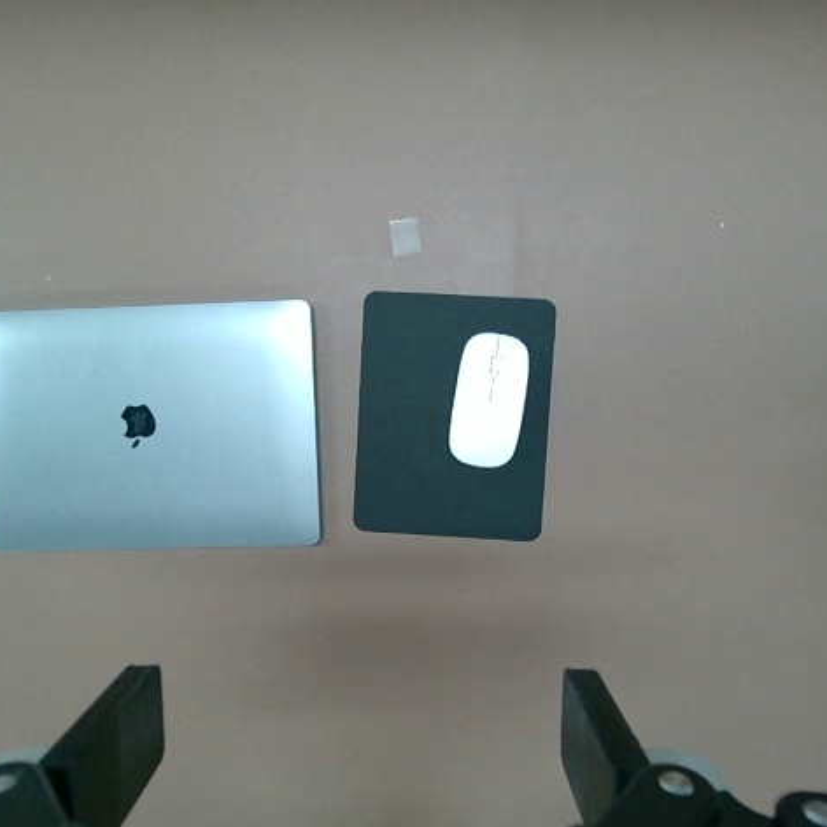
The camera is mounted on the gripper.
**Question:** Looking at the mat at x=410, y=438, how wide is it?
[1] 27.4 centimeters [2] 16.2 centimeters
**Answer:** 2

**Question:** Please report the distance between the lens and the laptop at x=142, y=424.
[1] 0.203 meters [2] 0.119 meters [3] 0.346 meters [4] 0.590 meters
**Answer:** 4

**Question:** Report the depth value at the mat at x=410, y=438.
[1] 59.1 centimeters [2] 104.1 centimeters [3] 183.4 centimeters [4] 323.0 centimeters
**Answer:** 1

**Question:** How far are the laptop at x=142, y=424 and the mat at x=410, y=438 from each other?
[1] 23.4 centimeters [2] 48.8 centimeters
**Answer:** 1

